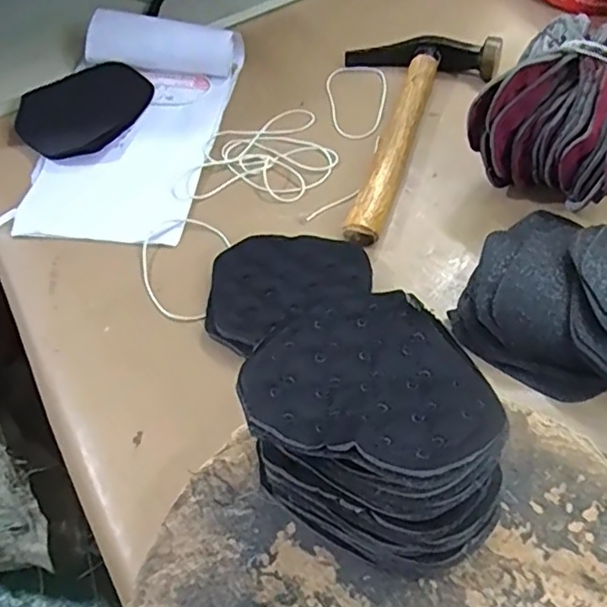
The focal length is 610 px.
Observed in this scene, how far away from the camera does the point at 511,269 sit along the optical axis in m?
0.36

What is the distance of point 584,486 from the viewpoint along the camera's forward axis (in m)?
0.31

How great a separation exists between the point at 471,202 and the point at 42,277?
0.31 meters

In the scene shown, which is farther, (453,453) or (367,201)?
(367,201)

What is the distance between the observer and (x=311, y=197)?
0.46 meters

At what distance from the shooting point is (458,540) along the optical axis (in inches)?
10.46

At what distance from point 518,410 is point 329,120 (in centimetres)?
28.7

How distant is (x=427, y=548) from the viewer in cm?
26.6

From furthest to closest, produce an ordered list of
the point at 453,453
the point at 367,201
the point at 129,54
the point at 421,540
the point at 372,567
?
the point at 129,54 > the point at 367,201 > the point at 372,567 > the point at 421,540 > the point at 453,453

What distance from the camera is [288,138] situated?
49.5 centimetres

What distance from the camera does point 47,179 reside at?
1.568ft

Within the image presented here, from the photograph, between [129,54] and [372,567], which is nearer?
[372,567]

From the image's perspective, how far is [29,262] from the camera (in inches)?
17.42

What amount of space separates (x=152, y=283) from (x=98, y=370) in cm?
6.9

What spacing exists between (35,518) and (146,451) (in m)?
0.47

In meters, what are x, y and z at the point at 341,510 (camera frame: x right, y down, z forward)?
(0.017, 0.091, 0.267)

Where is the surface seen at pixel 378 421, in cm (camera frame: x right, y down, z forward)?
(2.9, 4.5, 23.2)

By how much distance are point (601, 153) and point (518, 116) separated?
0.187ft

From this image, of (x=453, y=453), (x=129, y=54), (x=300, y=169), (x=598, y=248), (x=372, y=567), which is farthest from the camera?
(x=129, y=54)

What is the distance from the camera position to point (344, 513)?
0.878 feet

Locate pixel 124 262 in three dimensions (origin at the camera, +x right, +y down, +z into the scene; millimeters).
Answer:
(-125, -29, 429)

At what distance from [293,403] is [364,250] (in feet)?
0.61

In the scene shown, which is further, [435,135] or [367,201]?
[435,135]
